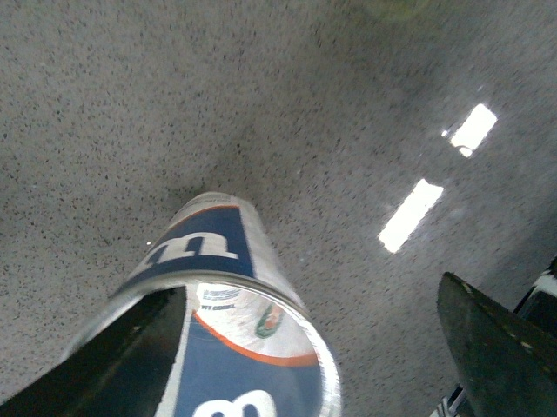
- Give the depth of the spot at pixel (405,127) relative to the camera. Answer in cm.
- around 30.6 centimetres
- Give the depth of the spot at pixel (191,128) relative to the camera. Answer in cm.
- around 27.9 centimetres
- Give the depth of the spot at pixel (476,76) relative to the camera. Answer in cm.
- around 31.0 centimetres
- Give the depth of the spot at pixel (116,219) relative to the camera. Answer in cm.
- around 28.1 centimetres
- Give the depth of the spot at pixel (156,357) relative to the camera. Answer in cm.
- around 8.0 centimetres
